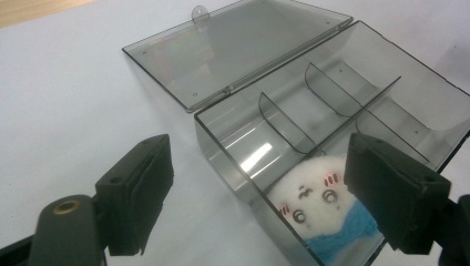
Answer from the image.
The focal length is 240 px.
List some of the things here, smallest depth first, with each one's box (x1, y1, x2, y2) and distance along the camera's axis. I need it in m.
- white plush toy: [268, 156, 378, 265]; 0.135 m
- clear gray plastic box: [124, 0, 470, 265]; 0.203 m

